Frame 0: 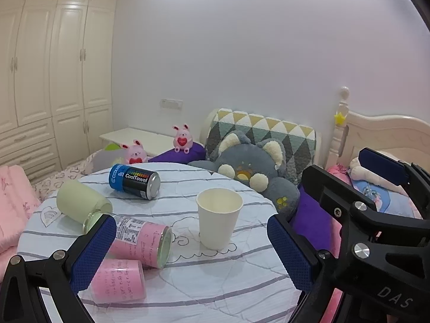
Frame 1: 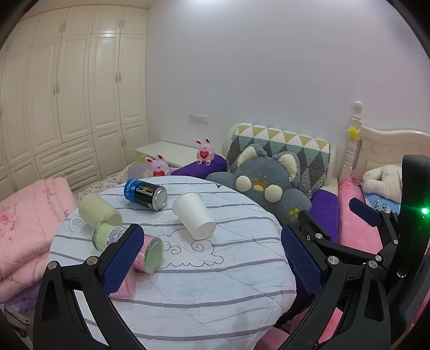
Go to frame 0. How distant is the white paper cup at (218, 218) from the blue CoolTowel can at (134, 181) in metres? ~0.215m
